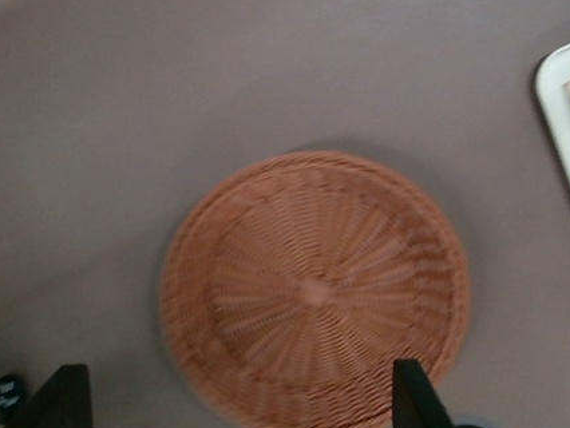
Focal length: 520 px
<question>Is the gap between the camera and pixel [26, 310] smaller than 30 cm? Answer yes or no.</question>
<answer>no</answer>
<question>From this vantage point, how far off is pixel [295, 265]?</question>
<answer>Close to 53.2 cm.</answer>
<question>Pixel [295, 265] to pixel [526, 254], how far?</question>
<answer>I'd say 24.5 cm.</answer>
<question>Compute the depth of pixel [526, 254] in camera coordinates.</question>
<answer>Depth: 53.8 cm.</answer>
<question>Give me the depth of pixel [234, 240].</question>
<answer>It's about 52.6 cm away.</answer>
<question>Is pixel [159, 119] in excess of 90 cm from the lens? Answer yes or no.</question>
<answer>no</answer>
